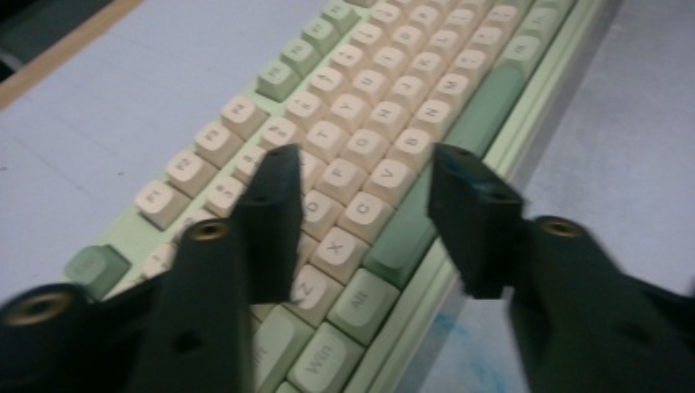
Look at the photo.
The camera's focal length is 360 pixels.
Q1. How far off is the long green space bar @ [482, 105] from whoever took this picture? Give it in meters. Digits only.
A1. 0.158

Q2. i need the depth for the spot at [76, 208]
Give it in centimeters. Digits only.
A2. 21.8

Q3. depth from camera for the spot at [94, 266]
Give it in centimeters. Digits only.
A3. 14.4

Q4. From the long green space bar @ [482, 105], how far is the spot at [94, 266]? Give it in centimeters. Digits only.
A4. 17.8

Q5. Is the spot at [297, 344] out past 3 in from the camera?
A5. yes

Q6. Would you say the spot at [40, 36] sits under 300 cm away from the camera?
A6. yes

